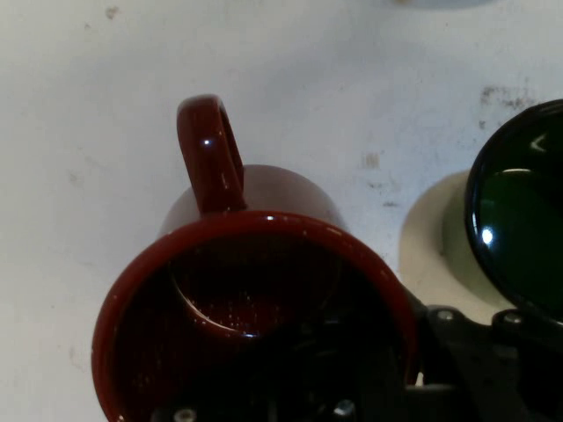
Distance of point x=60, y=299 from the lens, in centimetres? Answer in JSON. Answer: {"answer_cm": 29.3}
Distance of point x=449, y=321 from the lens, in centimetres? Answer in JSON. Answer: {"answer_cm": 14.0}
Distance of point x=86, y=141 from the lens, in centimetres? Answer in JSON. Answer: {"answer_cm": 30.5}
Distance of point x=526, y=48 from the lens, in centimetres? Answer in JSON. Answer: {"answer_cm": 28.6}
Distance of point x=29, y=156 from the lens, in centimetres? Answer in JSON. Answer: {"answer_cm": 30.7}
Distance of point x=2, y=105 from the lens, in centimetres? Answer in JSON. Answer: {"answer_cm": 31.4}
